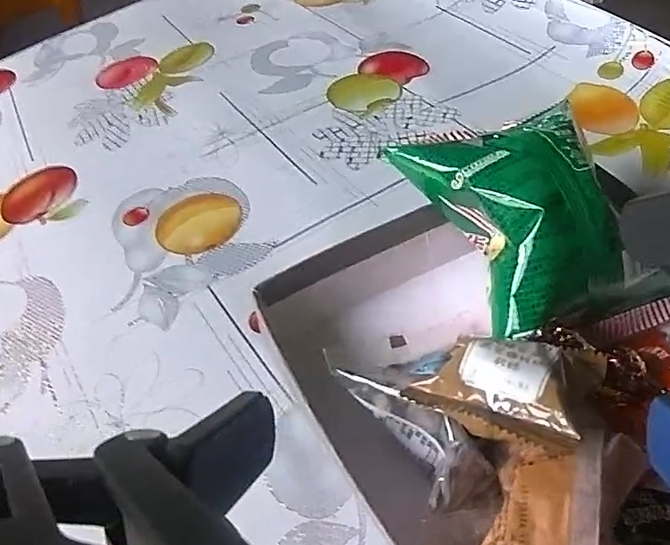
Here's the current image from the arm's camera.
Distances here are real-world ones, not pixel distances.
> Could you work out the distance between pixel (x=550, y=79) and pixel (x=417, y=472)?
32.5 cm
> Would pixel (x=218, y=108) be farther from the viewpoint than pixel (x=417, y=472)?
Yes
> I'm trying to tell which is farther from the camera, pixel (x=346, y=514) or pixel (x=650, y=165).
Pixel (x=650, y=165)
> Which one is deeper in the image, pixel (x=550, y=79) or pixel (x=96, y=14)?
Pixel (x=96, y=14)
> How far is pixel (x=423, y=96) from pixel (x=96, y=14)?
119.2 cm
